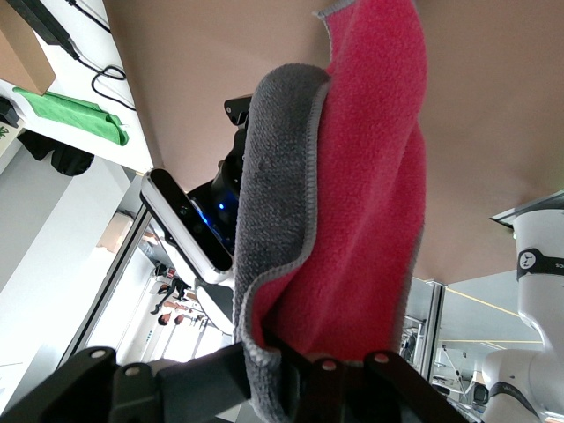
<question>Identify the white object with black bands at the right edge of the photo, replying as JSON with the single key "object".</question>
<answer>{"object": "robot arm"}</answer>
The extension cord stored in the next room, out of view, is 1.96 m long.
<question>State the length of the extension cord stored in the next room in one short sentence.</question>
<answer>The extension cord is 1.96 m long.</answer>
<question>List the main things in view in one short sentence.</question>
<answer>In view are a red and grey cloth, a green cloth, a brown box, a black cable, a white robot arm, black gripper parts and people in the background.</answer>
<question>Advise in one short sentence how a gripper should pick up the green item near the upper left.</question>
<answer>Pinch a fold of the soft cloth and lift it slowly so it doesn't slip or snag on the nearby cable.</answer>
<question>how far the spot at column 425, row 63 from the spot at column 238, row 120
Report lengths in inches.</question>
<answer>Around 8.0 inches.</answer>
